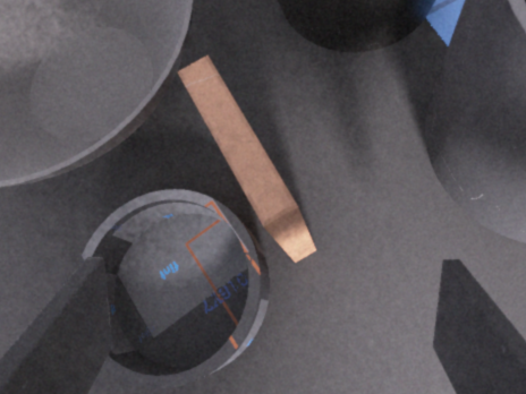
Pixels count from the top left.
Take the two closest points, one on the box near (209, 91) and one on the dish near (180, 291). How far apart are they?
approx. 0.3 inches
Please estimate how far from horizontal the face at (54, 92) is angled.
approx. 0 deg
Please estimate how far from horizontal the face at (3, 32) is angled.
approx. 53 deg
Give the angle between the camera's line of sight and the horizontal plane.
approx. 73 deg
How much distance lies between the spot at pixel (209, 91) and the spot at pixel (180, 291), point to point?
approx. 3.0 inches
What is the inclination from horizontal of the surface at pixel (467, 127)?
approx. 89 deg
